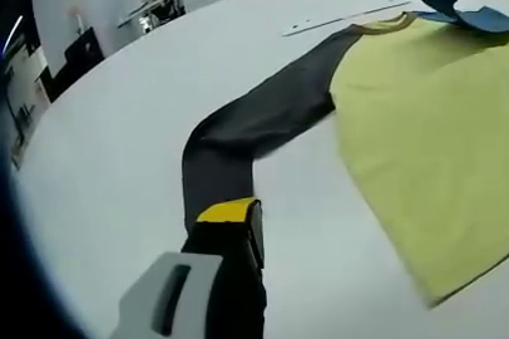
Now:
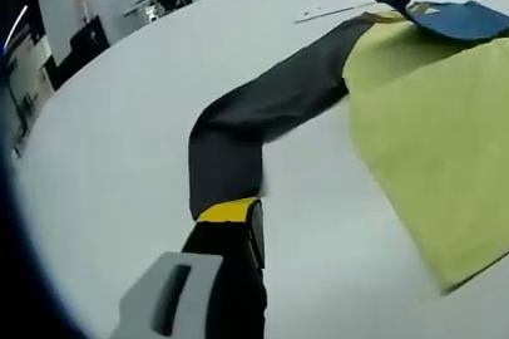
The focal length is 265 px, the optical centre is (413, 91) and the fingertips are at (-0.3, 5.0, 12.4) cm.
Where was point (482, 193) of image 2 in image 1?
[470, 205]
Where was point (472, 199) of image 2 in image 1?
[460, 210]
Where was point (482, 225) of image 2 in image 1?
[470, 237]
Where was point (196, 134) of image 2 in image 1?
[189, 152]
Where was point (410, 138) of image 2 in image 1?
[398, 152]
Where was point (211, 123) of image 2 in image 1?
[203, 140]
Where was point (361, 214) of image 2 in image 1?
[349, 230]
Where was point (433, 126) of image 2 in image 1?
[422, 139]
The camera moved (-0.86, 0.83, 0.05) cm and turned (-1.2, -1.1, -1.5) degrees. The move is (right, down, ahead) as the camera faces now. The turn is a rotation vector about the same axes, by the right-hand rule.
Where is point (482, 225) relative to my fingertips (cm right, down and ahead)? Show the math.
Same point in image 1: (470, 237)
Lens distortion: too large to triangulate
Depth ~ 17.5 cm
Right of the camera ~ 5.1 cm
Down from the camera ~ 10.0 cm
Offset = (right, down, depth) - fingertips = (5.1, 10.0, 17.5) - (-0.3, 5.0, 12.4) = (5.4, 5.0, 5.1) cm
Between the fingers? no
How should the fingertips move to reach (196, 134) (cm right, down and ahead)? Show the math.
Same point in image 1: (189, 152)
Lens distortion: too large to triangulate
Depth ~ 22.4 cm
Right of the camera ~ -24.8 cm
Down from the camera ~ 4.9 cm
Offset = (right, down, depth) - fingertips = (-24.8, 4.9, 22.4) - (-0.3, 5.0, 12.4) = (-24.5, -0.1, 10.0) cm
Between the fingers? no
